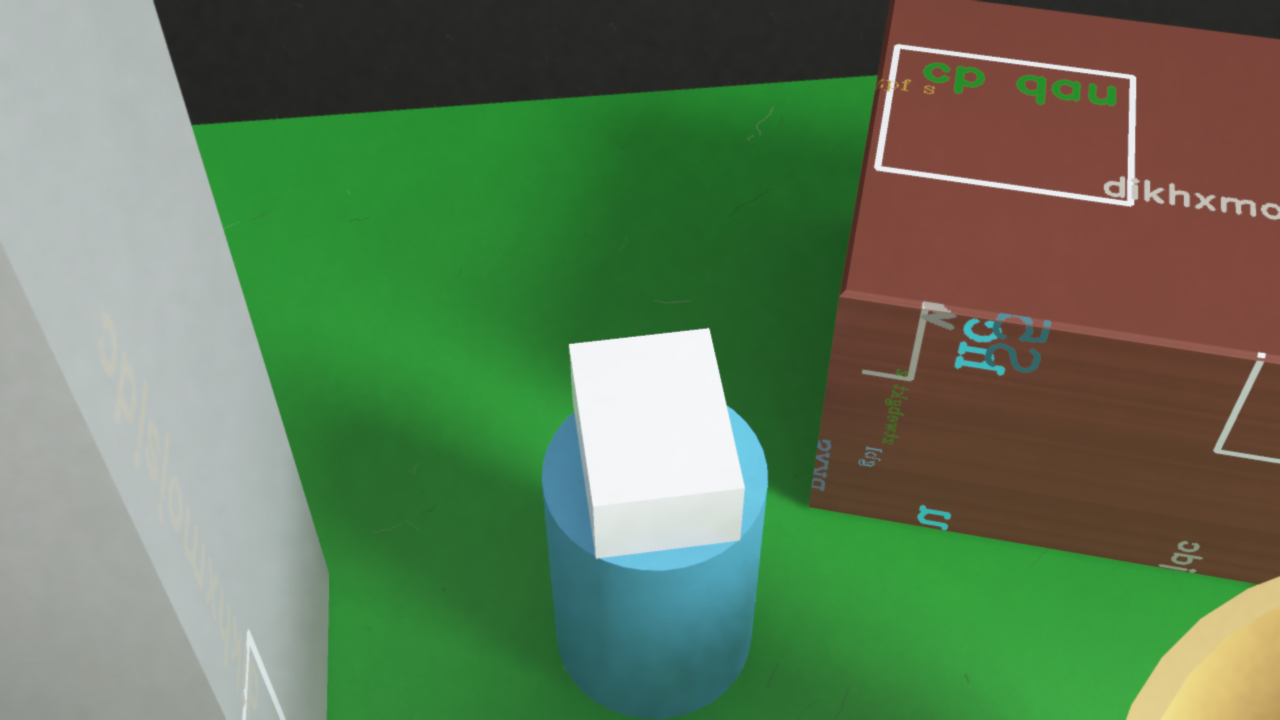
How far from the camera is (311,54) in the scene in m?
0.541

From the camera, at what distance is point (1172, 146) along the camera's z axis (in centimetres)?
23.8

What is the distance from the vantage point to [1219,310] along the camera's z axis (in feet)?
0.715

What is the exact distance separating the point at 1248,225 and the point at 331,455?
0.501 feet

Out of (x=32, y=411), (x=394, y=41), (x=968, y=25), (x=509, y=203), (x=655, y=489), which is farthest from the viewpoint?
(x=394, y=41)

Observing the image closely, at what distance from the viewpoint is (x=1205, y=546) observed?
0.248 metres

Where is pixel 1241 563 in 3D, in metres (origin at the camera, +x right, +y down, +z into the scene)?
(0.096, 0.032, 0.250)

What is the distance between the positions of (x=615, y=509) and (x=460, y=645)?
2.42 inches

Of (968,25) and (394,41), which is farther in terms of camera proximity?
(394,41)

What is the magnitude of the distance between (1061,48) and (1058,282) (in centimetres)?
5.1

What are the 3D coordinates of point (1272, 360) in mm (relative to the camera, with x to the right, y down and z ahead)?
(86, 0, 213)

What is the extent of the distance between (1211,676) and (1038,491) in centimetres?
8.4

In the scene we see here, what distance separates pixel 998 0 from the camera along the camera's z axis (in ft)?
1.818

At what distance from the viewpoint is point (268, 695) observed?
19.5 centimetres

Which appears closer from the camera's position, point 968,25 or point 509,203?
point 968,25

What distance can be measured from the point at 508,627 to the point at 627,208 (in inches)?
3.73

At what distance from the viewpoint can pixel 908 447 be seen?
0.245m

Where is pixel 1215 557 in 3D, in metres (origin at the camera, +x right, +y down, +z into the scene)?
(0.092, 0.032, 0.250)

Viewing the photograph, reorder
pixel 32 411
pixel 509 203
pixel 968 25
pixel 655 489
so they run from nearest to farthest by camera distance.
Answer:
pixel 32 411 → pixel 655 489 → pixel 968 25 → pixel 509 203

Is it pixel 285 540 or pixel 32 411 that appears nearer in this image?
pixel 32 411

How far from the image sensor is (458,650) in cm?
24.7

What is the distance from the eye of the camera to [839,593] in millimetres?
254

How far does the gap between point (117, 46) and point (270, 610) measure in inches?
3.20
